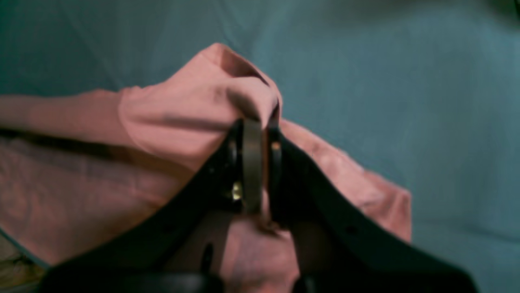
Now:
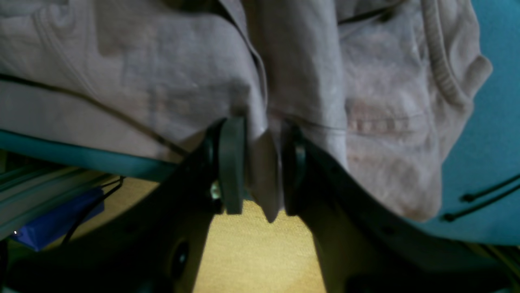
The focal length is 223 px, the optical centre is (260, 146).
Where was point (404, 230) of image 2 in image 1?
on the gripper
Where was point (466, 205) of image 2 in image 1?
out of view
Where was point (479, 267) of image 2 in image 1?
on the gripper
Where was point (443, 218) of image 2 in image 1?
out of view
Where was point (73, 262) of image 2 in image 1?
on the gripper
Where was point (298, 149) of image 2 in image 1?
on the gripper
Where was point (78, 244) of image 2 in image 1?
on the gripper
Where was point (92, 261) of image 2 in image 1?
on the gripper
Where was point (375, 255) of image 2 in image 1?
on the gripper
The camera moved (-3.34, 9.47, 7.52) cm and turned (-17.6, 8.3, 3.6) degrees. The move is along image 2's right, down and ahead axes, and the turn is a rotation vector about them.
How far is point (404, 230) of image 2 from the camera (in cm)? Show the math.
Same point in image 1: it moves with the camera, so can't triangulate
Depth by eye ≈ 5.4 cm
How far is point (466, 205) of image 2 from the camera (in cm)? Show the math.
Same point in image 1: out of view, so can't triangulate
Depth by eye ≈ 15.9 cm
